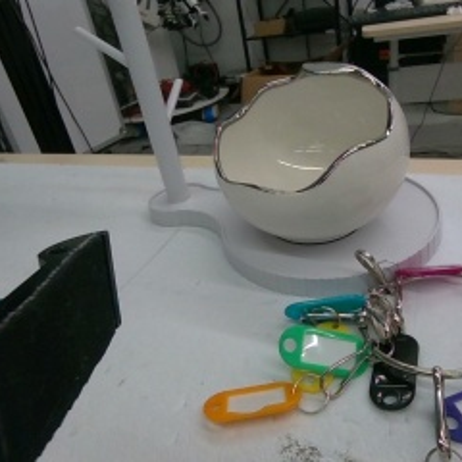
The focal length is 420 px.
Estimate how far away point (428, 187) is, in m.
0.371
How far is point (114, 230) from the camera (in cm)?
38.7
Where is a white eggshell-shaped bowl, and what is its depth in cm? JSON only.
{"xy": [310, 149], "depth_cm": 33.6}
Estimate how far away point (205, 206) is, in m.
0.366
